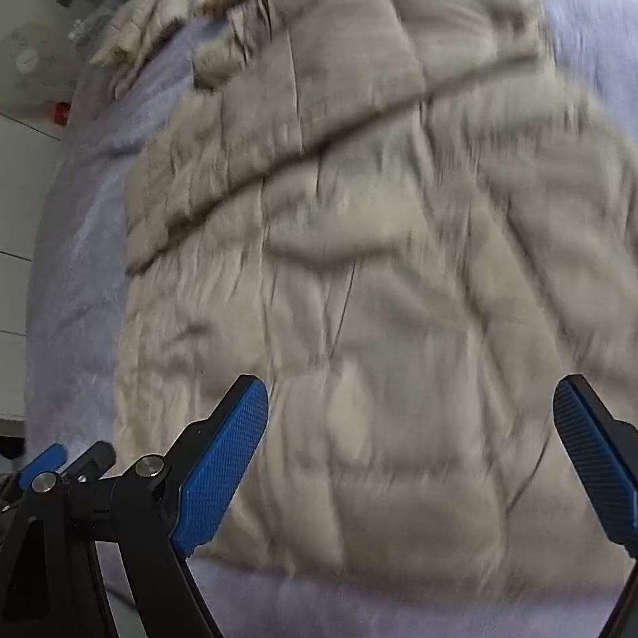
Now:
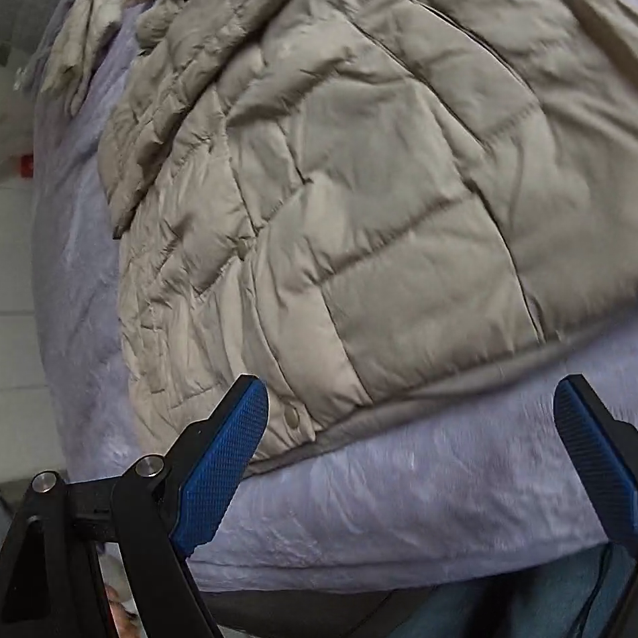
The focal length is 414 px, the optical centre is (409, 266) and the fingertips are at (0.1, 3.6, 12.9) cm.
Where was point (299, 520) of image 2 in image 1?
[258, 616]
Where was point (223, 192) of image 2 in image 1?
[248, 322]
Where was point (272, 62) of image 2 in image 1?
[327, 204]
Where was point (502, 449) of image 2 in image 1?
out of view
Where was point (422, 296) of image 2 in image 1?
[421, 529]
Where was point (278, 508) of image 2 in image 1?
[241, 600]
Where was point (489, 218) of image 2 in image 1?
[496, 498]
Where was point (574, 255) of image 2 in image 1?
[554, 549]
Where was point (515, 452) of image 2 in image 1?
out of view
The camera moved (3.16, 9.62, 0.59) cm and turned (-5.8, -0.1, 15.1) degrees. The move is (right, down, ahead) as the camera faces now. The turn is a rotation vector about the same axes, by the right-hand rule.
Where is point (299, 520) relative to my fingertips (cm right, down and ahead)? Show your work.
In image 1: (258, 616)
Lens distortion: noticeable, but triangulation still works here
With the camera's turn undone = (258, 616) rotated by (5.8, 0.1, -15.1) degrees = (354, 574)
Parallax in x = 354 - 299 = 55 px
Pixels from centre = 354 - 409 = -55 px
Depth = (focal length * move right - pixels from centre * move ahead) / parallax = (414 * 3.16 - (-55) * 0.59) / 55 = (1308.24 - (-32.45)) / 55 = 1340.69 / 55 = 24.4 cm
Right of the camera ~ -7.8 cm
Down from the camera ~ 18.0 cm
Offset = (right, down, depth) - fingertips = (-7.8, 18.0, 24.4) - (0.1, 3.6, 12.9) = (-7.9, 14.4, 11.5) cm
Between the fingers? no
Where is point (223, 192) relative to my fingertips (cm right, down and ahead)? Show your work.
In image 1: (248, 322)
Lens distortion: too large to triangulate
Depth ~ 28.1 cm
Right of the camera ~ -13.9 cm
Down from the camera ~ -5.5 cm
Offset = (right, down, depth) - fingertips = (-13.9, -5.5, 28.1) - (0.1, 3.6, 12.9) = (-14.0, -9.1, 15.2) cm
Between the fingers? no
